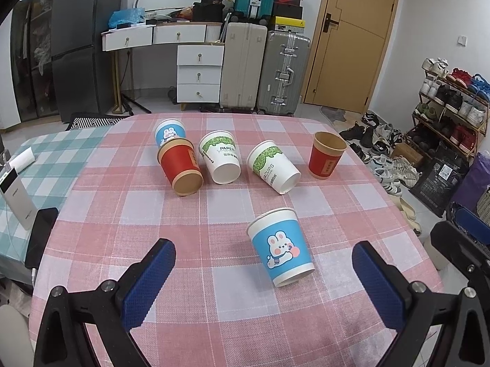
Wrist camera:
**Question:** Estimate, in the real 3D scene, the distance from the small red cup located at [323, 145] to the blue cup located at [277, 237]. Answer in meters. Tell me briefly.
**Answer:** Around 0.230 meters.

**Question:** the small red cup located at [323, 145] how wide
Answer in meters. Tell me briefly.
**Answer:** 0.060 meters wide.

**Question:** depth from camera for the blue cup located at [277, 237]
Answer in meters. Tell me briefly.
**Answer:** Roughly 0.250 meters from the viewpoint.

